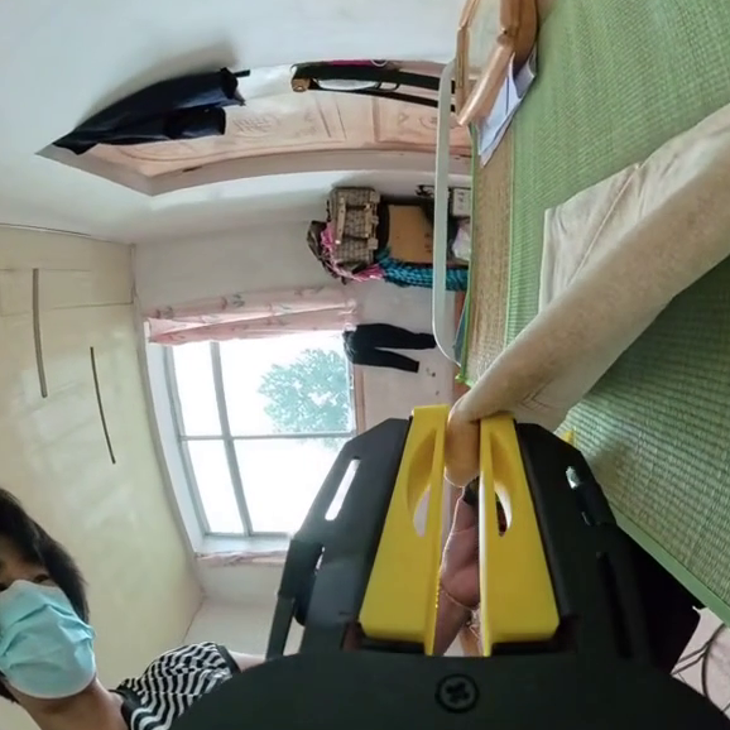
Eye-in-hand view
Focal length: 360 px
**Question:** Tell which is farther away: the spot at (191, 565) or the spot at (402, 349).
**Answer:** The spot at (191, 565)

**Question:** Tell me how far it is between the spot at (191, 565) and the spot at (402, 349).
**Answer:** Approx. 4.43 m

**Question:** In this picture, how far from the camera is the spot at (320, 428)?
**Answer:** Approx. 4.39 m

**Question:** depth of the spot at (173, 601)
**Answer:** Approx. 4.05 m

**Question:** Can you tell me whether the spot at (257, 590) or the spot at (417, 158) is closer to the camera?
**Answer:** The spot at (417, 158)

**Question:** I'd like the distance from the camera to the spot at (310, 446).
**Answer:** Approx. 4.47 m

